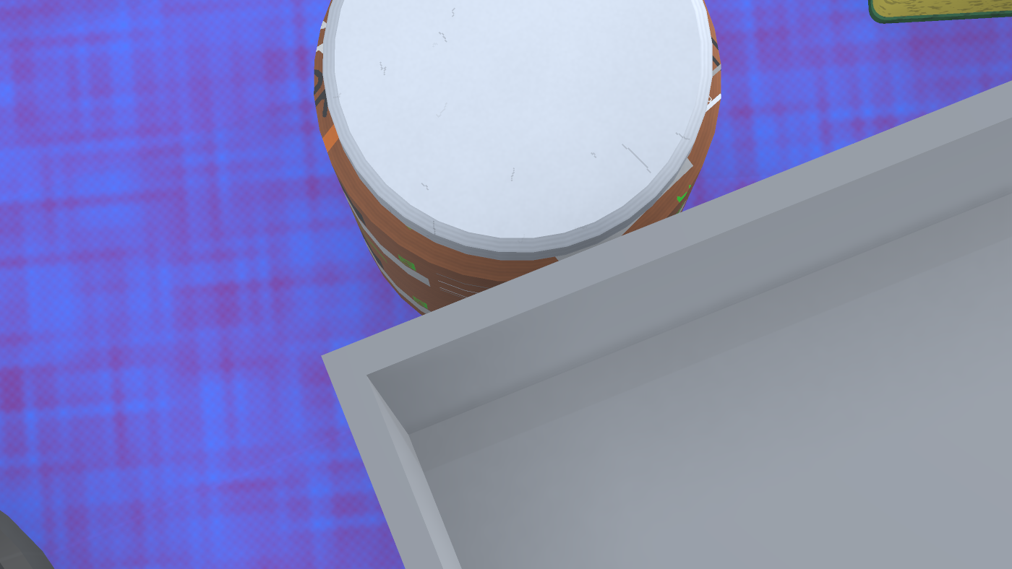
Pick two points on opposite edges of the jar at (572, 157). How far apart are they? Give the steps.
Actual size ≈ 6.2 cm
Edges: (329, 157), (705, 157)
Size in pixels = 705 - 329 = 376 px
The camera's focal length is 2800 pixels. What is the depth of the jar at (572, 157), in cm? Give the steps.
Depth = focal length * actual size / size in pixels = 2800 * 6.2 / 376 = 46.2 cm
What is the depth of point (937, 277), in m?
0.58
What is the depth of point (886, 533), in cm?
58.0
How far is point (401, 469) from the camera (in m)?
0.41
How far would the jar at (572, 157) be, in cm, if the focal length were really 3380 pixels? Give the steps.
Depth = focal length * actual size / size in pixels = 3380 * 6.2 / 376 = 55.7 cm
